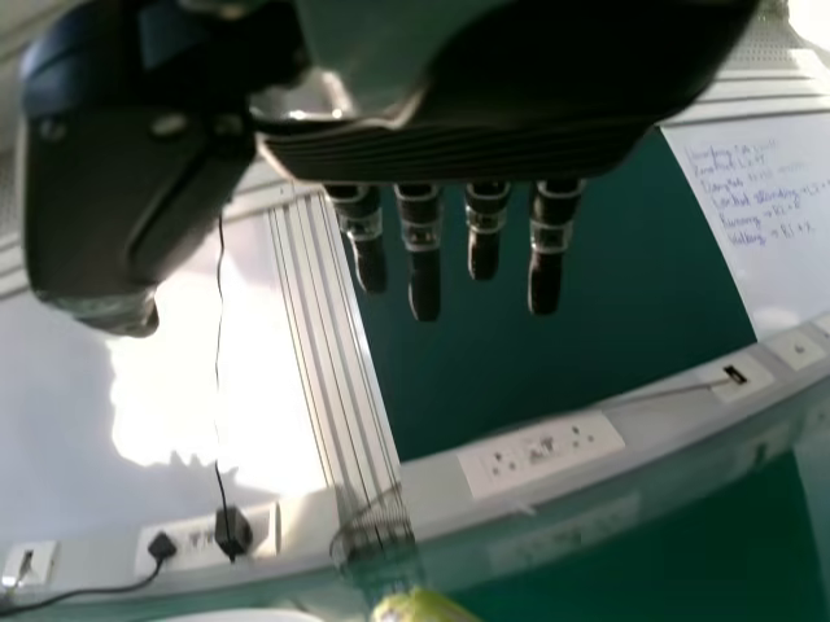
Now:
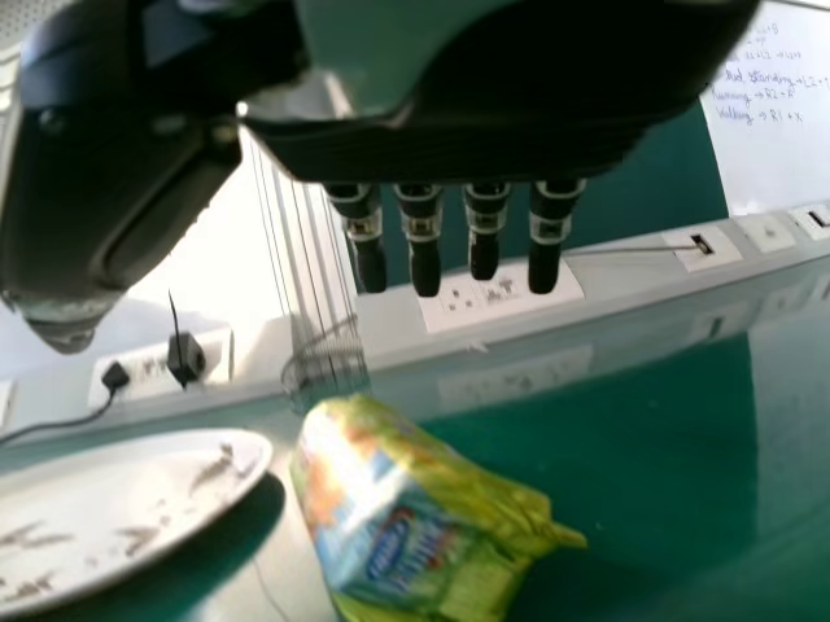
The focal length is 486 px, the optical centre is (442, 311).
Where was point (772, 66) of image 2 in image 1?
[775, 183]
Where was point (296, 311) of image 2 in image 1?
[339, 482]
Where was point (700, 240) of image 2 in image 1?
[733, 371]
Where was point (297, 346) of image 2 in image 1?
[343, 518]
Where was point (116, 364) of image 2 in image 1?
[162, 535]
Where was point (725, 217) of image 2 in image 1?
[753, 341]
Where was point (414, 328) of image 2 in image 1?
[459, 494]
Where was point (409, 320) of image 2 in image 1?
[453, 487]
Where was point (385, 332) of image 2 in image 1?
[431, 500]
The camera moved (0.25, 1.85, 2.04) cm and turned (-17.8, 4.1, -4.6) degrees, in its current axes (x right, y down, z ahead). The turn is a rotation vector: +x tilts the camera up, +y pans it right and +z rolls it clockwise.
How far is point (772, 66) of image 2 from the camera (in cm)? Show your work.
In image 1: (775, 183)
Lens distortion: too large to triangulate
Estimated depth ≈ 77.8 cm
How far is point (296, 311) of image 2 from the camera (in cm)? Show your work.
In image 1: (339, 482)
Lens distortion: small
Without the rotation = (339, 482) rotated by (17.8, -4.1, 4.6) degrees = (301, 316)
Parallax in x = 301 − 296 = 5 px, too small to triangulate
Estimated depth ≈ 68.9 cm
